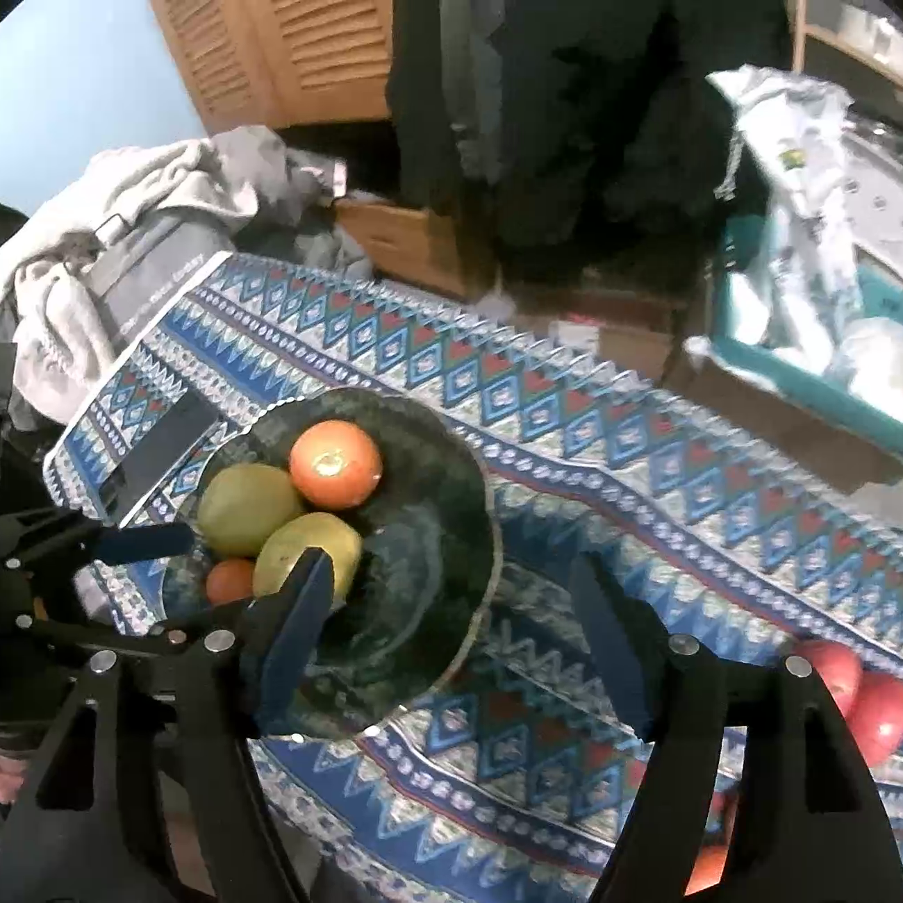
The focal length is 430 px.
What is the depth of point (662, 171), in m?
0.394
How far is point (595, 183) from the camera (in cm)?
45.3
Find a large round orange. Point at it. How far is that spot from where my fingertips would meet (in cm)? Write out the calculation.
Where the fingertips would meet: at (453, 567), depth ≈ 12.9 cm
Large round orange: at (335, 459), depth ≈ 27.9 cm
Forward = object depth - fingertip depth = 27.9 - 12.9 = 15.0 cm
Right of the fingertips ≈ -7.8 cm
Down from the fingertips ≈ -3.0 cm
Total distance = √(forward² + right² + down²) = √(15.0² + (-7.8)² + (-3.0)²) = 17.2 cm
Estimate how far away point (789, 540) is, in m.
0.229
